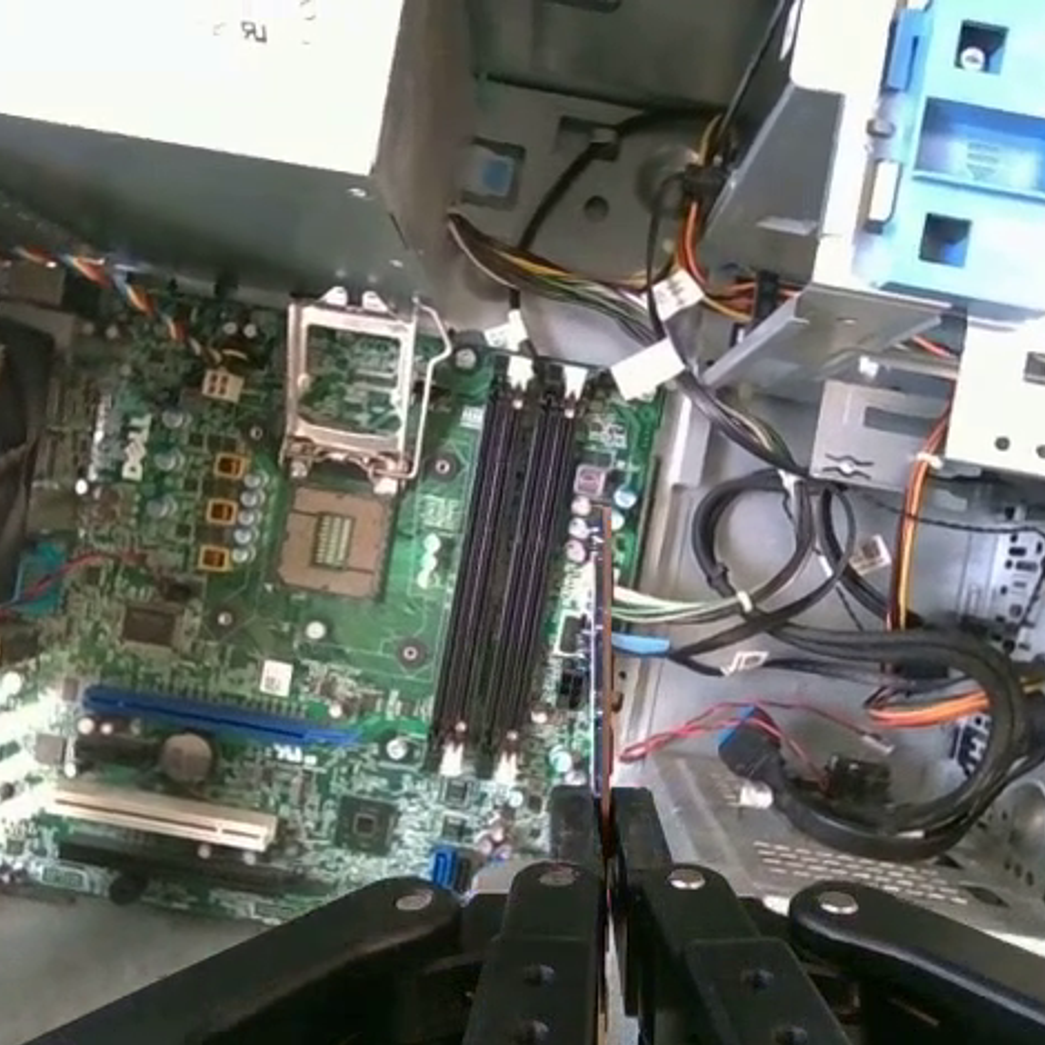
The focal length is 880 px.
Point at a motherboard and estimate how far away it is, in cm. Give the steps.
Location: (296, 657)
Edges: (234, 917), (328, 308)
Size in the image = √((328 - 234)² + (917 - 308)²) = 616 px
Actual size ≈ 24.4 cm
Depth = focal length · actual size / size in the image = 880 · 24.4 / 616 = 34.9 cm
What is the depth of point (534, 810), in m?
0.35
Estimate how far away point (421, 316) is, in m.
0.33
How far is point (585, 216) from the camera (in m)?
0.36
